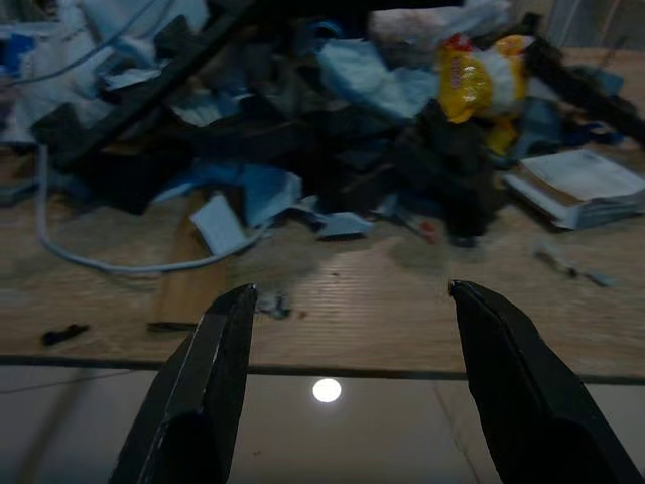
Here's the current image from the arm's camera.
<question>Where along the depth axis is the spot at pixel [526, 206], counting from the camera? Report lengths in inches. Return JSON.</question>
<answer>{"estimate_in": 12.5}</answer>
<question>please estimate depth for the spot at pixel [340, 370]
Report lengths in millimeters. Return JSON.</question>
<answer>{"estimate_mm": 208}</answer>
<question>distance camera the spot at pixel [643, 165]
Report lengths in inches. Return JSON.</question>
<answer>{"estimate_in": 14.5}</answer>
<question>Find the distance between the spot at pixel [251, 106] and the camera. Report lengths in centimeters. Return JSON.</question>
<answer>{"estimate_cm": 28.1}</answer>
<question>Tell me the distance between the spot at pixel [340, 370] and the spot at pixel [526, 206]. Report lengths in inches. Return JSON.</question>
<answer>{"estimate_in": 8.2}</answer>
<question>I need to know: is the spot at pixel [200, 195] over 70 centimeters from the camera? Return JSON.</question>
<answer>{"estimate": false}</answer>
